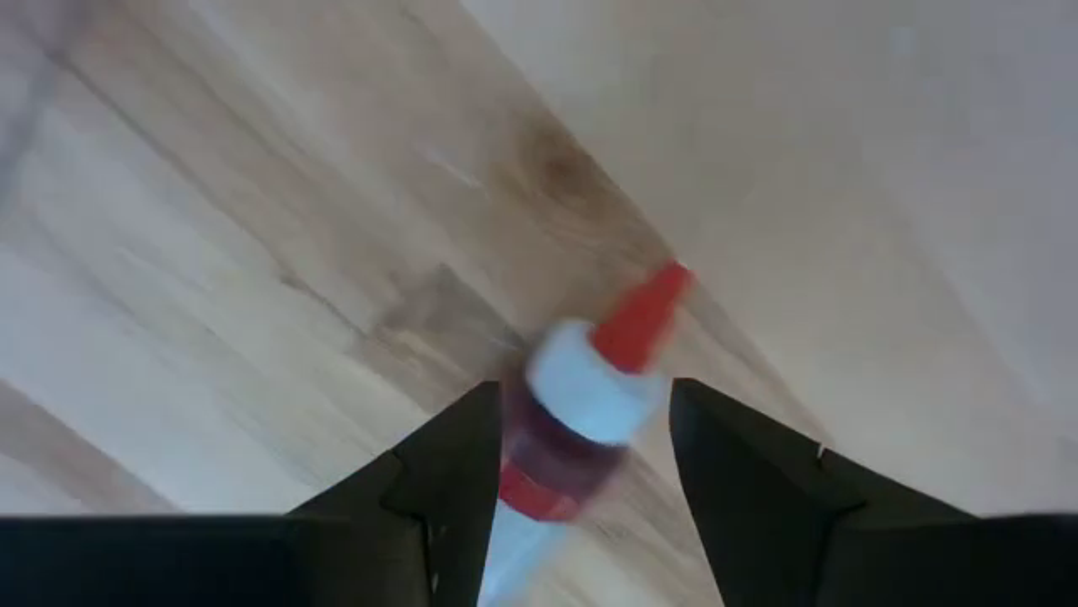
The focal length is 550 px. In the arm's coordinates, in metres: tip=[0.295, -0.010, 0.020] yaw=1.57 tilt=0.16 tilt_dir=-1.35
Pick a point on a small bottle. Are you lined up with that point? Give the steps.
Small bottle: at (585, 395)
Spot straight below the gripper: (597, 372)
Offset right in the picture ≈ -0.003 m
Offset up in the picture ≈ -0.005 m
Picture right, in the arm's axes = (cos(yaw), sin(yaw)) = (cos(1.57), sin(1.57)) = (0.001, 1.000)
Picture up, in the arm's axes = (-sin(yaw), cos(yaw)) = (-1.000, 0.001)
Move = offset right × picture right + offset up × picture up = -0.003 × (0.001, 1.000) + (-0.005) × (-1.000, 0.001) = (0.005, -0.003) m
Goal = tip + move = (0.295, -0.010) + (0.005, -0.003) = (0.300, -0.013) m
Distance to move = √(0.005² + (-0.003)²) = 0.006 m
Lined up (within 0.02 m)? 0.006 < 0.02, so yes
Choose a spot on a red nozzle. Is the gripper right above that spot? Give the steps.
Red nozzle: at (627, 336)
Spot straight below the gripper: (597, 372)
Offset right in the picture ≈ 0.006 m
Offset up in the picture ≈ 0.006 m
Picture right, in the arm's axes = (cos(yaw), sin(yaw)) = (cos(1.57), sin(1.57)) = (0.001, 1.000)
Picture up, in the arm's axes = (-sin(yaw), cos(yaw)) = (-1.000, 0.001)
Move = offset right × picture right + offset up × picture up = 0.006 × (0.001, 1.000) + 0.006 × (-1.000, 0.001) = (-0.006, 0.006) m
Goal = tip + move = (0.295, -0.010) + (-0.006, 0.006) = (0.289, -0.004) m
Distance to move = √((-0.006)² + 0.006²) = 0.008 m
Lined up (within 0.02 m)? 0.008 < 0.02, so yes
